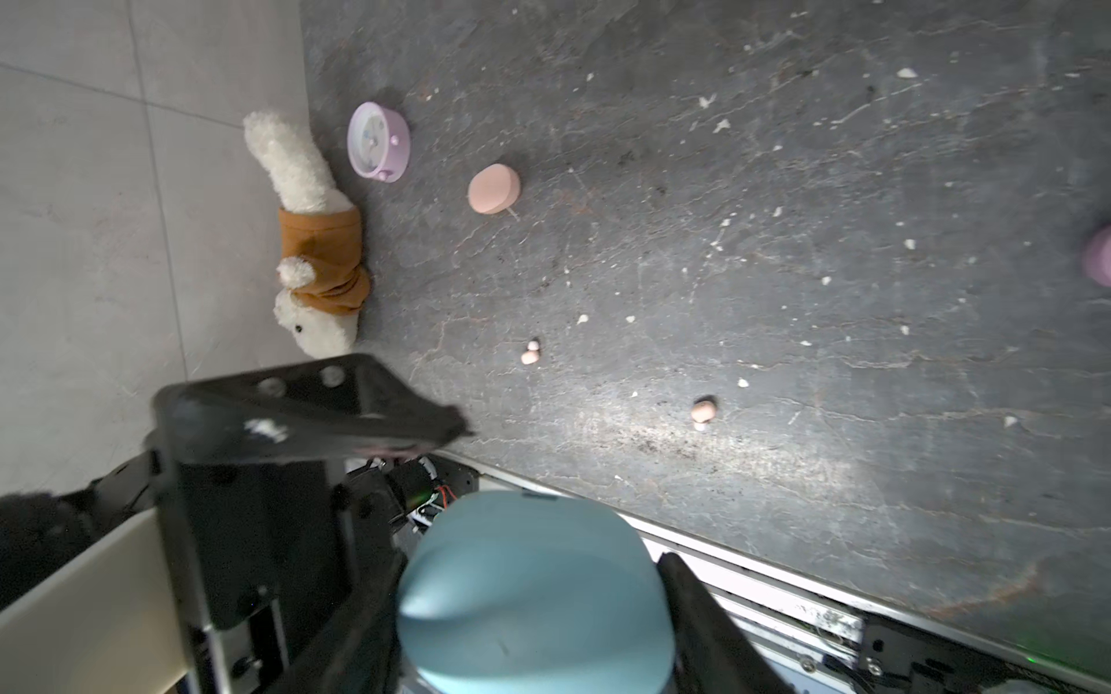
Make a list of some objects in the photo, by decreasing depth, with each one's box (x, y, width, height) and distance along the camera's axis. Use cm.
- white plush toy: [244, 112, 127, 247], 51.0 cm
- purple plastic object: [347, 102, 63, 80], 50.6 cm
- pink oval object: [468, 164, 53, 51], 41.8 cm

